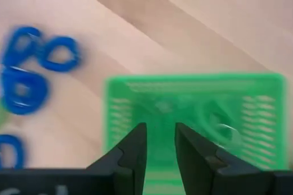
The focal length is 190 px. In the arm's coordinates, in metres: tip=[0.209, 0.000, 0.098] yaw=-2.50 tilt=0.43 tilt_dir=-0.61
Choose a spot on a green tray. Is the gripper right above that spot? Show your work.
Green tray: pixel (191, 85)
Where the gripper would land: (167, 124)
Error right in the picture ≈ 0.024 m
Error up in the picture ≈ 0.039 m
Picture right, in the arm's axes = (cos(yaw), sin(yaw)) = (cos(-2.50), sin(-2.50)) = (-0.801, -0.598)
Picture up, in the arm's axes = (-sin(yaw), cos(yaw)) = (0.598, -0.801)
Move = error right · picture right + error up · picture up = 0.024 · (-0.801, -0.598) + 0.039 · (0.598, -0.801) = (0.004, -0.046) m
Goal = tip + move = (0.209, 0.000) + (0.004, -0.046) = (0.213, -0.046) m
Distance to move = √(0.004² + (-0.046)²) = 0.046 m
Lined up (within 0.02 m)? 0.046 ≥ 0.02, so no
